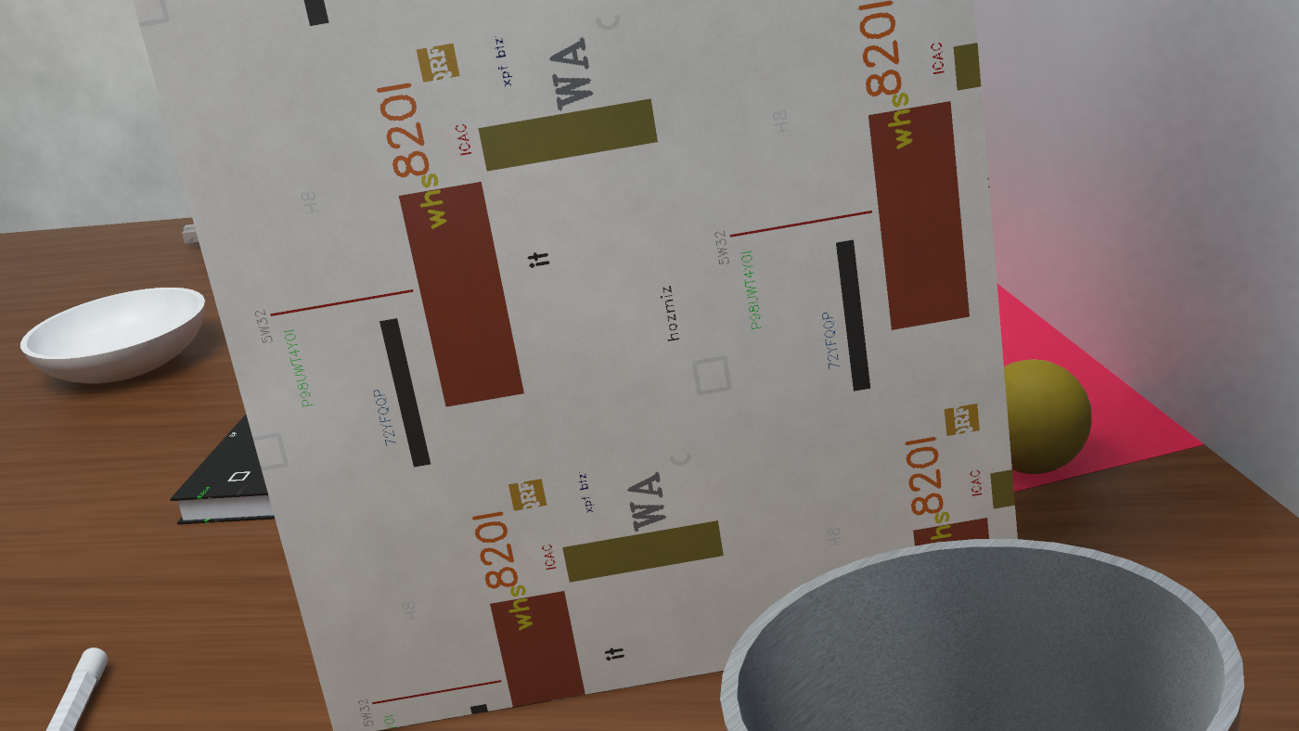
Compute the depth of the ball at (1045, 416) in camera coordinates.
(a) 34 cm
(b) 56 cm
(b)
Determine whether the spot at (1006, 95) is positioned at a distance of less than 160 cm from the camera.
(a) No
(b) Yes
(b)
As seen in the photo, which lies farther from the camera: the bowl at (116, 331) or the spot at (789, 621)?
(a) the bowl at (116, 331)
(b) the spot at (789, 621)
(a)
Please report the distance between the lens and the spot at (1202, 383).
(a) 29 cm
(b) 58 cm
(b)
